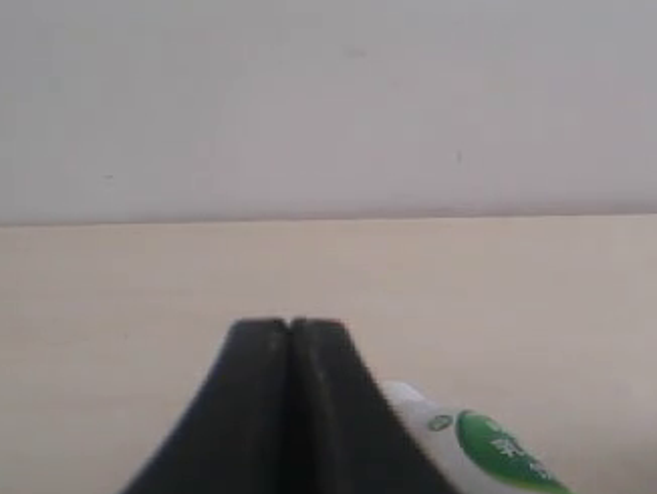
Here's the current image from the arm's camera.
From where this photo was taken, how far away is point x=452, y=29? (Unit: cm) 67.8 centimeters.
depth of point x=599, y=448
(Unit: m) 0.499 meters.
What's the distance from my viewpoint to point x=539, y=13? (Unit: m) 0.681 meters.
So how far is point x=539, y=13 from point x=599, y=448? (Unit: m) 0.315 meters.
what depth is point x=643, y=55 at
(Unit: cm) 70.9 centimeters.
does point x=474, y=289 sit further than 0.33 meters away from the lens Yep.
